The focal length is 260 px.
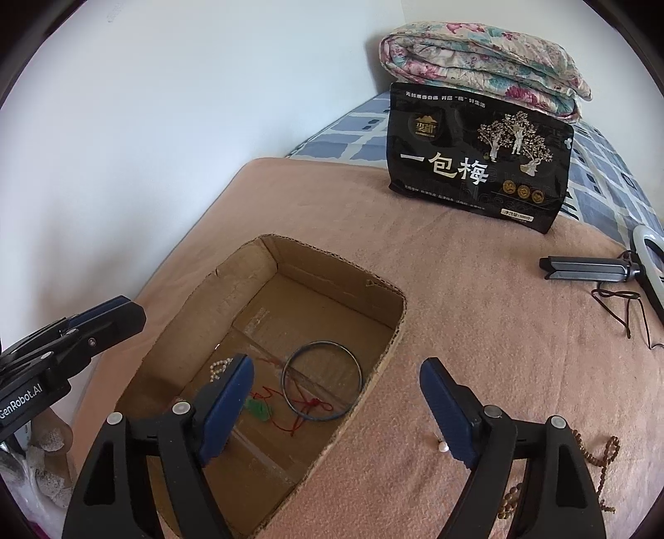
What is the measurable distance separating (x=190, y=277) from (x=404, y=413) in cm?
31.3

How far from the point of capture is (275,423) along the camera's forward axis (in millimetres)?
190

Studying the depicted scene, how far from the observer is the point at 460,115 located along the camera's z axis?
8.50 inches

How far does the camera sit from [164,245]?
360mm

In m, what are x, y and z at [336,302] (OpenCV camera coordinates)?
(0.002, 0.014, 0.247)

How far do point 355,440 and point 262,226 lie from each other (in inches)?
11.49

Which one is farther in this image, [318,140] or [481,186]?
[318,140]

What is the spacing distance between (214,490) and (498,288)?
34.0cm

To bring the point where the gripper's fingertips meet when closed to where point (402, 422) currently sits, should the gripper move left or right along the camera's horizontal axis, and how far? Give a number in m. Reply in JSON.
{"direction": "right", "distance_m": 0.053}

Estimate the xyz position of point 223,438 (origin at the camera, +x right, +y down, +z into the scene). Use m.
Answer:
(-0.039, 0.053, 0.072)

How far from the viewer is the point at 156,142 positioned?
0.275 metres

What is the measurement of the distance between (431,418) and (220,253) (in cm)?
32.1

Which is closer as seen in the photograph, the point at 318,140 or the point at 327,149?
the point at 327,149

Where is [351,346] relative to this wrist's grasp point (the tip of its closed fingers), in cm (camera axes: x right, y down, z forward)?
(1.4, 1.5, 9.0)

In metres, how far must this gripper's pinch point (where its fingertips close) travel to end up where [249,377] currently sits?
0.046

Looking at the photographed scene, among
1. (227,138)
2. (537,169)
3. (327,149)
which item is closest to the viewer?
(537,169)

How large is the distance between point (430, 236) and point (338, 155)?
0.937 feet

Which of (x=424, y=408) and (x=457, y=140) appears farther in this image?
(x=457, y=140)

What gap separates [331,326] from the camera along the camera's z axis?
0.768ft

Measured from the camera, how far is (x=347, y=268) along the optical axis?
200 mm

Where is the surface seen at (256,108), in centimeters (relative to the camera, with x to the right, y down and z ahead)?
(-15.6, -36.2, 40.5)

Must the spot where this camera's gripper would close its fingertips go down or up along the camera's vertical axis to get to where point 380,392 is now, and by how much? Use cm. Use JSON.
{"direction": "down", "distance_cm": 5.0}

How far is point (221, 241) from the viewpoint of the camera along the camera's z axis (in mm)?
346

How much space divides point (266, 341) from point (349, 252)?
133 millimetres

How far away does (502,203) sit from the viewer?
24.9cm

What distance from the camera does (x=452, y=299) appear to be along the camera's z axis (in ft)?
0.749

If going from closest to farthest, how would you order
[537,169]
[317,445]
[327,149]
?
[317,445] < [537,169] < [327,149]
